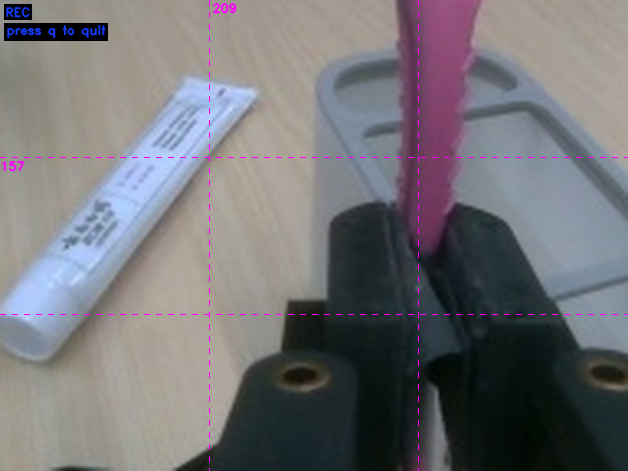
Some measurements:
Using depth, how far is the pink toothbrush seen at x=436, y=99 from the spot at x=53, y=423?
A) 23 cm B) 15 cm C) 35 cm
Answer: A
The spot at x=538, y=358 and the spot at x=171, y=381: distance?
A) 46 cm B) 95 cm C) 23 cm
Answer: C
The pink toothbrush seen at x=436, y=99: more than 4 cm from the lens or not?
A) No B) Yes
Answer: B
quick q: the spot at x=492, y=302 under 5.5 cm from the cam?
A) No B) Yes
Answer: A
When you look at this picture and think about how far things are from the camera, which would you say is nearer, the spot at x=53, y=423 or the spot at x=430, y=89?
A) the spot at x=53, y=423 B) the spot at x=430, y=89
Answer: B
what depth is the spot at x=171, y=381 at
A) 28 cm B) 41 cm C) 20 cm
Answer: A
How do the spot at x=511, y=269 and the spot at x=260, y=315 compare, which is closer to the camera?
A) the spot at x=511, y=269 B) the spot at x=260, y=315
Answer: A
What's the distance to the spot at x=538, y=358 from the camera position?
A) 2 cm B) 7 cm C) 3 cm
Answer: B
